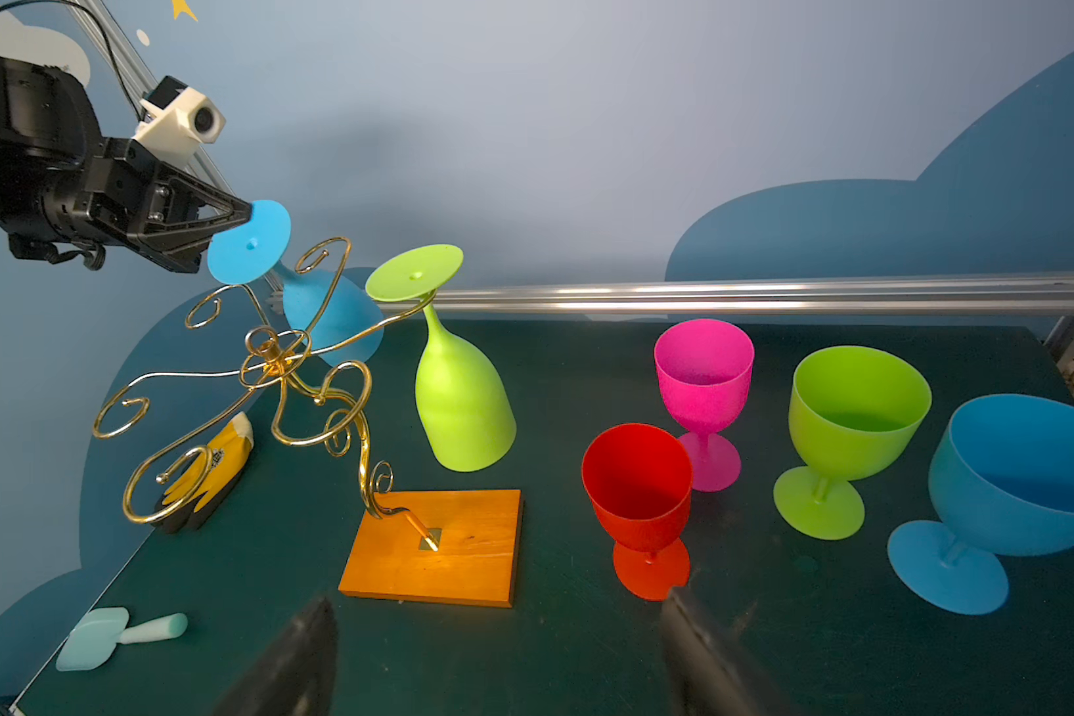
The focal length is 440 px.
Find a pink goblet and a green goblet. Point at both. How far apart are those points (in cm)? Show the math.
Pink goblet: pixel (702, 349), depth ≈ 44.9 cm
Green goblet: pixel (860, 406), depth ≈ 37.7 cm
Offset in the image plane ≈ 11.2 cm
Depth offset = 44.9 - 37.7 = 7.2 cm
Total distance = √(offset in the image plane² + depth offset²) = √(11.2² + 7.2²) = 13.3 cm
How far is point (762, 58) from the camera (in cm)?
44.0
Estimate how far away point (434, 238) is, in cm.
74.8
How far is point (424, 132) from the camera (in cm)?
62.3
